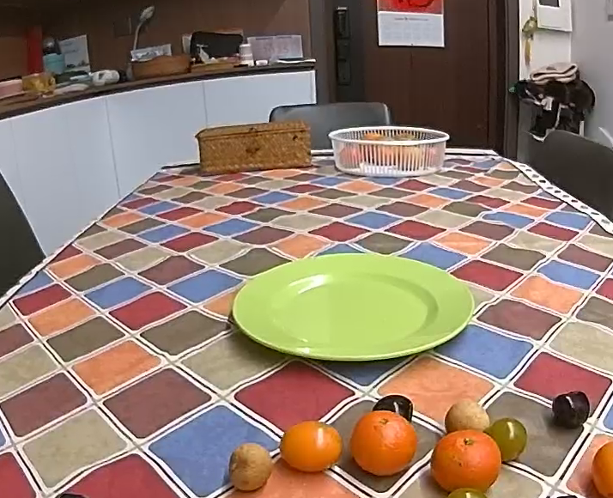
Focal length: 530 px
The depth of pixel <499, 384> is 368 millimeters.
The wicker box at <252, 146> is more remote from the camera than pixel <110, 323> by 661 millimeters.
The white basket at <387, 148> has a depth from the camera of 1018 millimeters.
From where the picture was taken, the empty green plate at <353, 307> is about 494 millimeters away.
